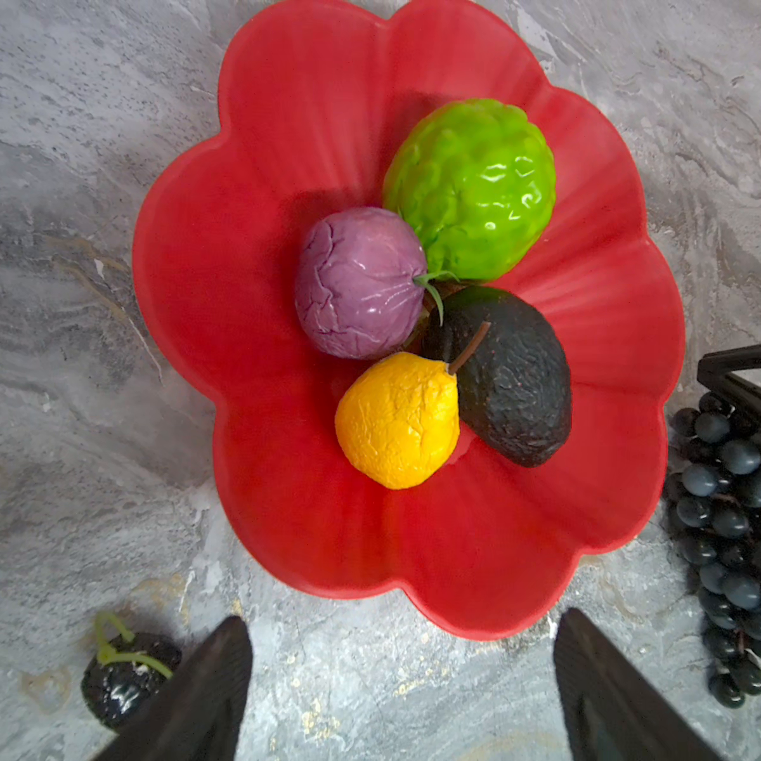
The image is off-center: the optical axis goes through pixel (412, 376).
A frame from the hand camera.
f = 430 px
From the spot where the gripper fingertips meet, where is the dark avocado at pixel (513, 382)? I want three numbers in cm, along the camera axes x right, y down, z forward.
(4.8, -5.5, 8.7)
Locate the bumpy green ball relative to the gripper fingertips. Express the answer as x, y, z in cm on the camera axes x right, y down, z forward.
(2.8, -12.9, 7.3)
